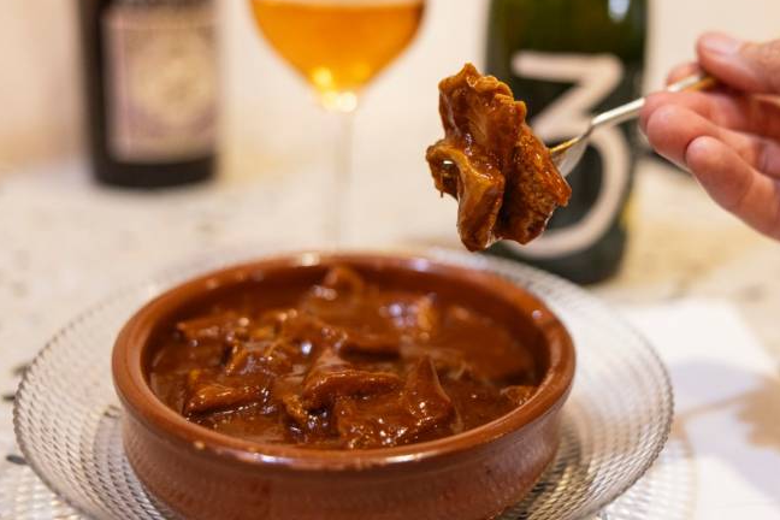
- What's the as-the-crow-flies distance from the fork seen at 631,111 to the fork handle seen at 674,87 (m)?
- approx. 0.035 metres
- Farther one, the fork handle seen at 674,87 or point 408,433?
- the fork handle seen at 674,87
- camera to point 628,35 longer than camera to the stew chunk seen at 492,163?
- yes
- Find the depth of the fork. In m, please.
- approx. 0.520 metres
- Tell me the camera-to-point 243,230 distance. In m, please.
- approx. 0.726 metres
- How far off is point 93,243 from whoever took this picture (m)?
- approx. 0.690 metres
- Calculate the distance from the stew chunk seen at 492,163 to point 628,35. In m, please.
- approx. 0.197 metres
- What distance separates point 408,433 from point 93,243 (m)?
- approx. 0.301 metres
